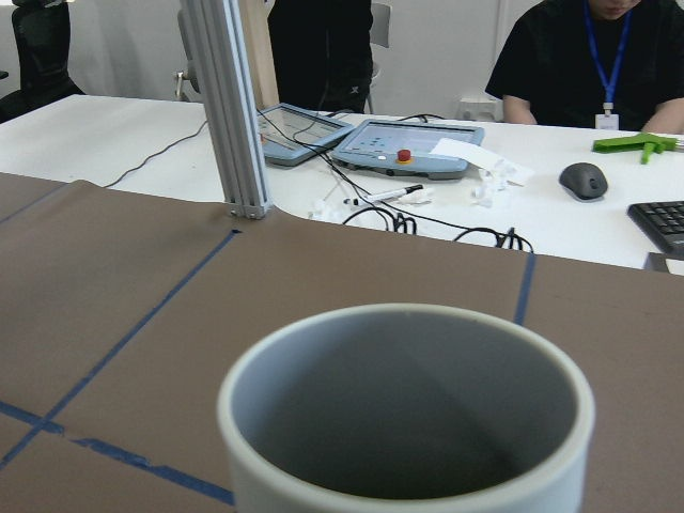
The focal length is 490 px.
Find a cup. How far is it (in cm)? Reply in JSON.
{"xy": [371, 408], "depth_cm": 15.3}
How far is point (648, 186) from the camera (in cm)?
92.1
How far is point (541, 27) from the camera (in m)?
1.381
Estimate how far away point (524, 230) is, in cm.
83.3
